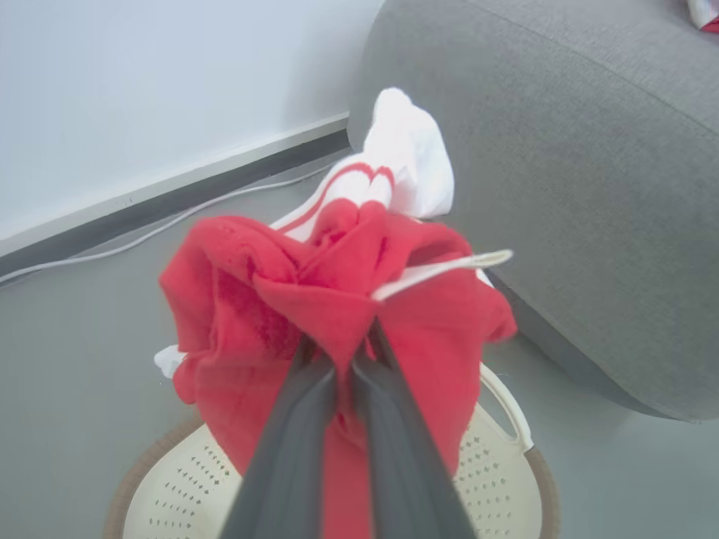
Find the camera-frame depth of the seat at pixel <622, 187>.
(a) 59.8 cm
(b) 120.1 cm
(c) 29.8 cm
c
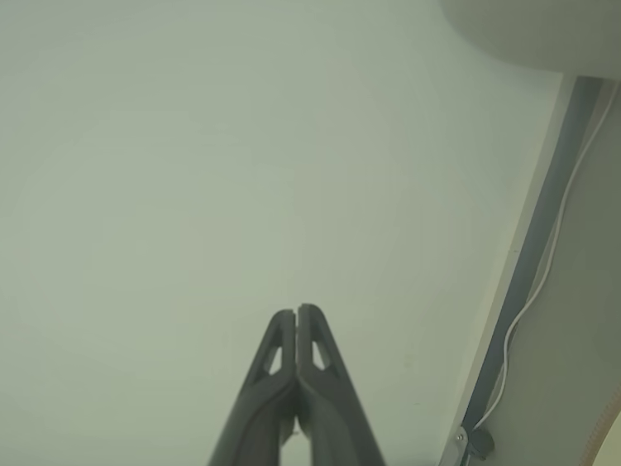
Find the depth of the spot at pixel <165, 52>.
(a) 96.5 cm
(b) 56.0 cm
b
